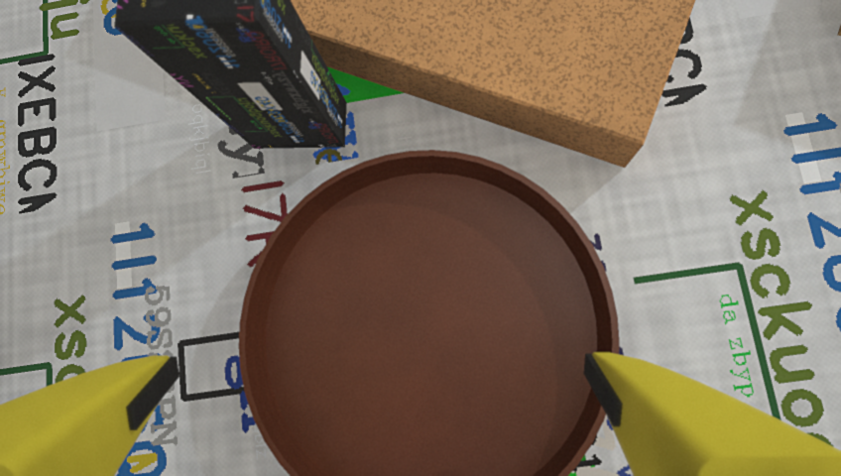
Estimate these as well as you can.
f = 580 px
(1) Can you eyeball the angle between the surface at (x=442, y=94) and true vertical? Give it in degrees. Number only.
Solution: 0
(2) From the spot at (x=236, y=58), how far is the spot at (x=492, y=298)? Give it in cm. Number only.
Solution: 10.4
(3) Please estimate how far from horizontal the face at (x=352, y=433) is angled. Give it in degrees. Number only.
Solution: 0
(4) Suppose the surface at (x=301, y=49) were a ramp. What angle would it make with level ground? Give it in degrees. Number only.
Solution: 90
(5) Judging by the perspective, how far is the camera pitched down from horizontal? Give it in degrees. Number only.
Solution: 78
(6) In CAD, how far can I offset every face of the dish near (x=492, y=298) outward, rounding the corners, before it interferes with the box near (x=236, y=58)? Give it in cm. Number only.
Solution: 1.4
